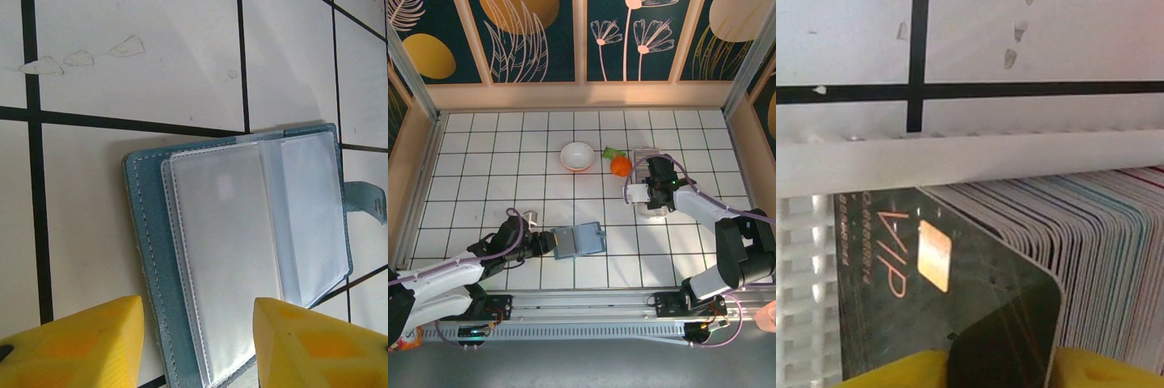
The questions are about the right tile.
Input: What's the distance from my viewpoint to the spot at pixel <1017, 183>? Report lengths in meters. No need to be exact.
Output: 0.09
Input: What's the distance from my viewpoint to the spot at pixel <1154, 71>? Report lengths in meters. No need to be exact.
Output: 0.16
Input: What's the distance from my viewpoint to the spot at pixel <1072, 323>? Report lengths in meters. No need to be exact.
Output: 0.09
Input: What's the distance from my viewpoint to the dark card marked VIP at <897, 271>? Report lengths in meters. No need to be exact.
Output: 0.09
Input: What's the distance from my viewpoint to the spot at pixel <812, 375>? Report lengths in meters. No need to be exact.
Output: 0.14
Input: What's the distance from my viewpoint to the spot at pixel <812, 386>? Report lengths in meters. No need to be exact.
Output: 0.14
